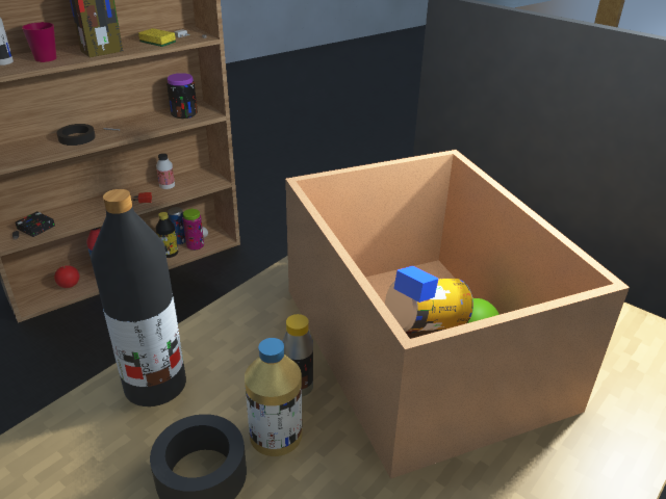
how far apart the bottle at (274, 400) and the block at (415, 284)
Roughly 234 mm

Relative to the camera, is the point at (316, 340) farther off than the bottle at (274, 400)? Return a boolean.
True

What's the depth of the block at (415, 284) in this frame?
Roughly 819 mm

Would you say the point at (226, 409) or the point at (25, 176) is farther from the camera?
The point at (25, 176)

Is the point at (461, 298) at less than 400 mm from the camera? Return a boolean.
False

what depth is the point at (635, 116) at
Roughly 1077 mm

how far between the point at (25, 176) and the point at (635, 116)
Roughly 1684 mm

